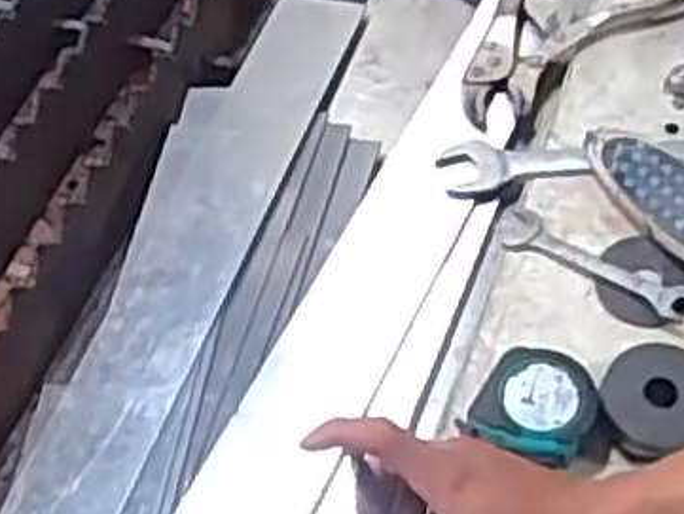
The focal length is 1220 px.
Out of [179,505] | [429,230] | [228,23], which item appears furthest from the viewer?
[228,23]

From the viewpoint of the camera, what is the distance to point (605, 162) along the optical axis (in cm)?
89.0

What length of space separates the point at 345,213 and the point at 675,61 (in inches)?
11.50

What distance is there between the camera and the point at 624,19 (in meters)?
0.983

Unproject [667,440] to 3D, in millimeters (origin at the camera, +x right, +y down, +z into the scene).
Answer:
(203, 115, 752)

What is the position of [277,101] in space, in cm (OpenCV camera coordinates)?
(-5.2, -12.8, 100.6)

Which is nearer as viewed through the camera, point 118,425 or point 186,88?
point 118,425

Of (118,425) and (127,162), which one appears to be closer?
(118,425)

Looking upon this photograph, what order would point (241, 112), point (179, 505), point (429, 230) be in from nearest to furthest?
1. point (179, 505)
2. point (429, 230)
3. point (241, 112)

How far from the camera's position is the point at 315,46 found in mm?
1034

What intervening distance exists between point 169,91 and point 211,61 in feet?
0.299

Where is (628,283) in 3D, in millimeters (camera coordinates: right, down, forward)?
(202, 19, 852)

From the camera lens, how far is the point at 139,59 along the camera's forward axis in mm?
1113

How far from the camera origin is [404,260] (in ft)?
2.963

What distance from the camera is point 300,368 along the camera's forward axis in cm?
86.5

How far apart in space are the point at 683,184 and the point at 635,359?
0.147 m

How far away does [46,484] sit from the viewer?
2.755ft

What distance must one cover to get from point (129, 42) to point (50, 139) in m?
0.132

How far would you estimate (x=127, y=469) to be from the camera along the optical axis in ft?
2.747

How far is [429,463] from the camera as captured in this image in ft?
2.144

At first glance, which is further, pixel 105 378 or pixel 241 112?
pixel 241 112

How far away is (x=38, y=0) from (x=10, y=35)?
5.1 cm

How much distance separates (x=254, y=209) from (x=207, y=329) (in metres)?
0.107
